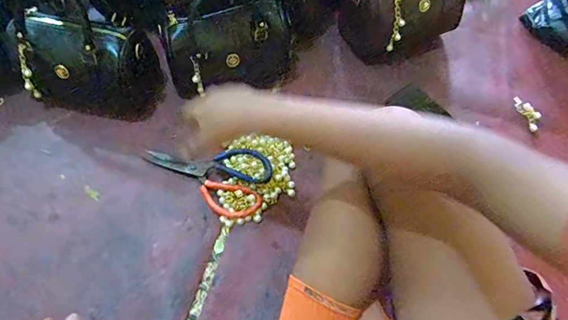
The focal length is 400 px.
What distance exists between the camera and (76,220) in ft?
2.121

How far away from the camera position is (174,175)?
0.673m

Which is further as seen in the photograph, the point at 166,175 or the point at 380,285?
the point at 166,175

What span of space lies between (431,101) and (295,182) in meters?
0.332

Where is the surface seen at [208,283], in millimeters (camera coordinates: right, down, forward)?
(-112, 181, 592)

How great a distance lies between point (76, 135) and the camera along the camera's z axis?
69.9cm

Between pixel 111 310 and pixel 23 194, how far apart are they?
26.8 centimetres

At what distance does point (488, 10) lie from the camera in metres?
0.955

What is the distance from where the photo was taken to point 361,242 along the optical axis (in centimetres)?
50.4

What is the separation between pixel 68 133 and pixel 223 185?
0.308 meters

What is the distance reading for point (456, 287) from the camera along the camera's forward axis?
469 mm

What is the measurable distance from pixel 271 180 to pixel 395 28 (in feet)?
1.253

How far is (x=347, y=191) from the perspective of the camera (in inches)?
19.84

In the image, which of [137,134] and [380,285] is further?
[137,134]

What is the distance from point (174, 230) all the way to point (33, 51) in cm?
37.9

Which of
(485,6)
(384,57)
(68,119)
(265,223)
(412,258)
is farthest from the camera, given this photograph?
(485,6)

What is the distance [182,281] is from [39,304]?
210 millimetres

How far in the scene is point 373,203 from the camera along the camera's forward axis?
498mm

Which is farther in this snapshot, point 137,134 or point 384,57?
point 384,57

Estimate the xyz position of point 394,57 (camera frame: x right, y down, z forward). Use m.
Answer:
(0.216, -0.202, 0.792)

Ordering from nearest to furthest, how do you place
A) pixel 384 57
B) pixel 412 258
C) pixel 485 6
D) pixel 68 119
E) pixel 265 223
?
1. pixel 412 258
2. pixel 265 223
3. pixel 68 119
4. pixel 384 57
5. pixel 485 6

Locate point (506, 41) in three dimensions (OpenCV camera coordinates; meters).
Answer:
(0.502, -0.270, 0.922)

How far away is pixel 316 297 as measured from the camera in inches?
19.08
